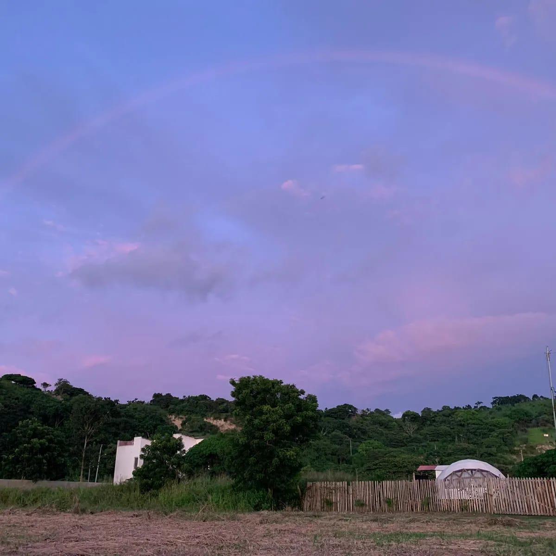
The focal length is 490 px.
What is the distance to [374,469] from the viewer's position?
3334cm

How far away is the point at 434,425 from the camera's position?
63.2 meters

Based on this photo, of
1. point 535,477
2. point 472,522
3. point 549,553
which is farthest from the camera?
point 535,477

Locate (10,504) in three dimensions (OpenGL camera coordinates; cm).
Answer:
(-866, -733, -1593)

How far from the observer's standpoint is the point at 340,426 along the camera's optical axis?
2370 inches

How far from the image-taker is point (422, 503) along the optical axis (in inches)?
746

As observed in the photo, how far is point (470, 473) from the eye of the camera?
96.3ft

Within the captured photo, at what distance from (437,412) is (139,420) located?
4483 centimetres

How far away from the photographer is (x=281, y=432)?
18.4 m

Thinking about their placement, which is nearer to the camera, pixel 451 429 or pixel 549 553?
pixel 549 553

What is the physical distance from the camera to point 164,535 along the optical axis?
346 inches

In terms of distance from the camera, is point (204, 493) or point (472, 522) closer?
point (472, 522)

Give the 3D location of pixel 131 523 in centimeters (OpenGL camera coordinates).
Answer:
(-333, -559, -1120)

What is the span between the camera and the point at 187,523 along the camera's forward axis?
11633mm

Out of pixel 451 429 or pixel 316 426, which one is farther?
pixel 451 429

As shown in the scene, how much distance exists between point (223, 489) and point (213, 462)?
17874 millimetres

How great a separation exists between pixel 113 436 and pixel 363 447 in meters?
25.1

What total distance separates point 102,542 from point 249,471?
10848 millimetres

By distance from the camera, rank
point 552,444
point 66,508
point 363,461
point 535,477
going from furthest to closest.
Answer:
1. point 552,444
2. point 363,461
3. point 535,477
4. point 66,508

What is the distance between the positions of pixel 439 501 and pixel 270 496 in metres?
6.46

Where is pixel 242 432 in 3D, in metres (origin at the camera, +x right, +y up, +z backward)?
(-1.37, -5.87, -18.73)

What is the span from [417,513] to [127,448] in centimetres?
3017

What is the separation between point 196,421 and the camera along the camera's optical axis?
6259 cm
